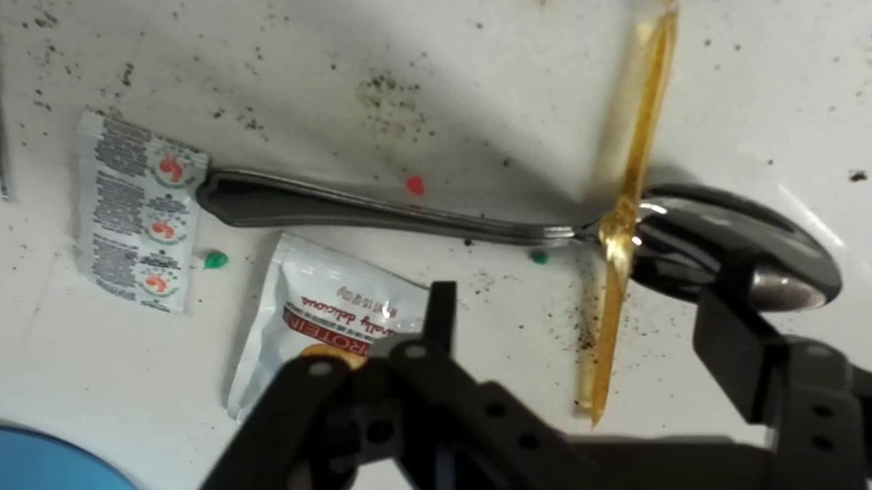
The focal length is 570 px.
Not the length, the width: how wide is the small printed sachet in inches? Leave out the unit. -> 1.5
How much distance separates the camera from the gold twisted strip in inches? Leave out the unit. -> 6.9
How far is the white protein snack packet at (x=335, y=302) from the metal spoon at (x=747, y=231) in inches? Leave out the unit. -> 5.3
